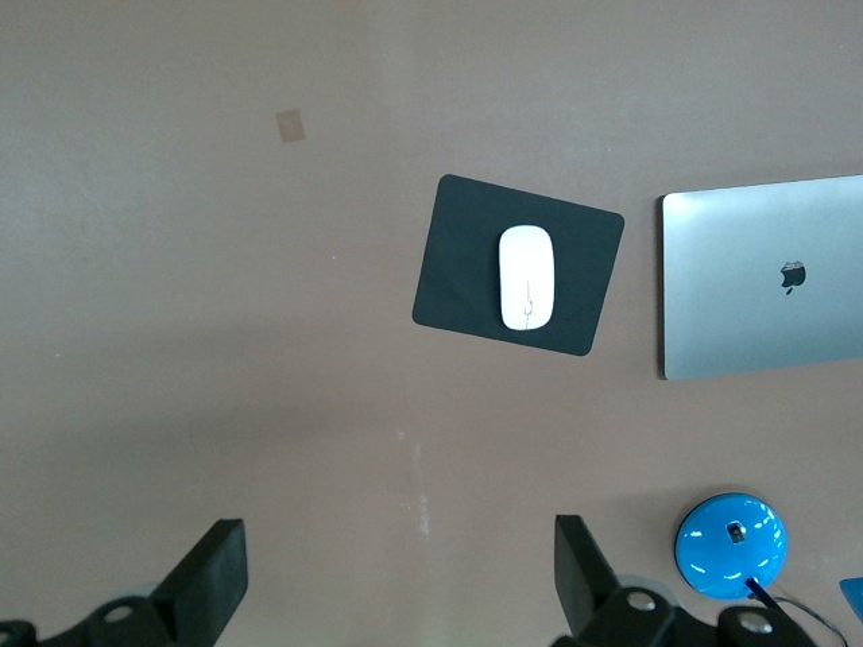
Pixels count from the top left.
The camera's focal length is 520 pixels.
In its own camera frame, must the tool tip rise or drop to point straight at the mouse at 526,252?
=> up
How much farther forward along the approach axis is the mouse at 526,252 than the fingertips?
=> 0.405 m
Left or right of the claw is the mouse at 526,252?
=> right
